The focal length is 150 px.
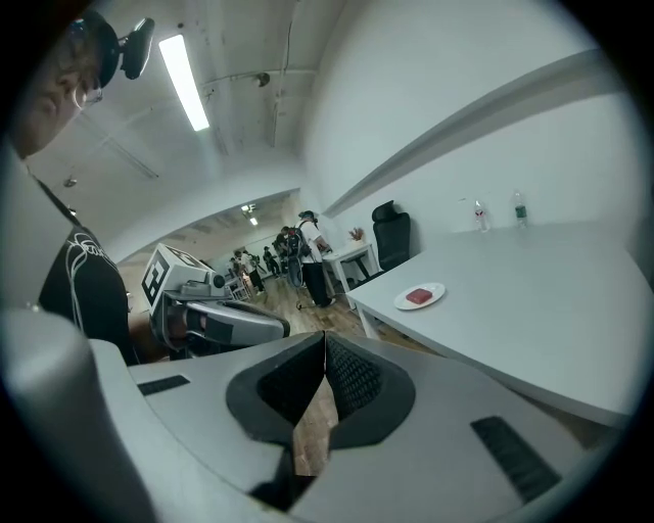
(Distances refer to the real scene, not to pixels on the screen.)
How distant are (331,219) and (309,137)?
1454mm

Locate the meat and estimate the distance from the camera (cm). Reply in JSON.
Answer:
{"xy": [419, 297], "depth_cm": 42.3}

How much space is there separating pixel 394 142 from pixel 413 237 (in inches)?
34.13

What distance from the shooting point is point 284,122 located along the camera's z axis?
2.015m

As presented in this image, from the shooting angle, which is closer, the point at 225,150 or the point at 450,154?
the point at 450,154

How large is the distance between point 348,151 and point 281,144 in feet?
6.266

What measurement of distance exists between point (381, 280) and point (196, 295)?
2.315 ft

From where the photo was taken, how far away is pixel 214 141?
1944mm

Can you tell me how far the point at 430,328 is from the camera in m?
0.315

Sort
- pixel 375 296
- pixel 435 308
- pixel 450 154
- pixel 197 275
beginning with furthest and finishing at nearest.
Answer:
1. pixel 450 154
2. pixel 375 296
3. pixel 435 308
4. pixel 197 275

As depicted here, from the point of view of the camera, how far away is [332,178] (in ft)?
6.524

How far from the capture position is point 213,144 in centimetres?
200.1

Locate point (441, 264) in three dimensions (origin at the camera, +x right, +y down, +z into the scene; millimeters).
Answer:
(518, 21, 607)

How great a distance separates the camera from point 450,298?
1.231 ft

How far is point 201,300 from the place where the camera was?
0.461 ft

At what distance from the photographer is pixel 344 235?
2.630m

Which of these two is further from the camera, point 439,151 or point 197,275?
point 439,151

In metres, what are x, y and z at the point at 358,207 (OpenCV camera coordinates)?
(0.411, -0.697, 2.005)
